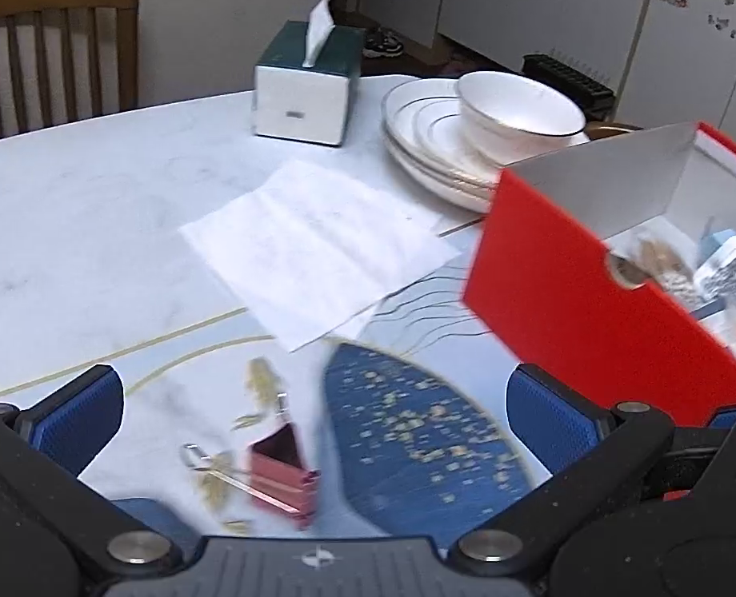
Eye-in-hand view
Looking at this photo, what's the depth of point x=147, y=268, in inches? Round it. 16
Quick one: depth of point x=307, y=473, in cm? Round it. 25
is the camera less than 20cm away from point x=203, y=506 No.
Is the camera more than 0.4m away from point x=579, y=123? Yes.
